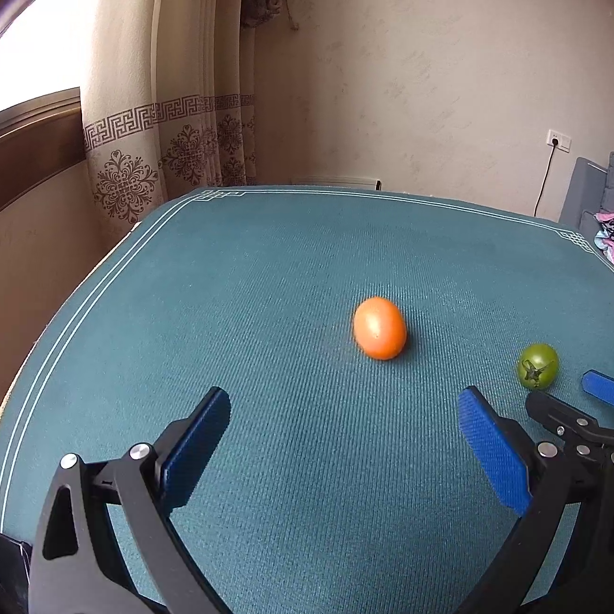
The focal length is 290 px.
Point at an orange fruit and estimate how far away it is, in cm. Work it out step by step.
Location: (379, 329)
Edge pixels: (365, 300), (393, 357)
Size in the image = sqrt((393 - 365)^2 + (357 - 300)^2) = 64 px
Physical size ≈ 4.2 cm
Depth = focal length * physical size / size in the image = 290 * 4.2 / 64 = 19.0 cm
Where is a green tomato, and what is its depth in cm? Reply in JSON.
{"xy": [537, 363], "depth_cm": 16.7}
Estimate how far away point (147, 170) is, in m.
0.403
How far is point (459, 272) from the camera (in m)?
0.286
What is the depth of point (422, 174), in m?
1.257
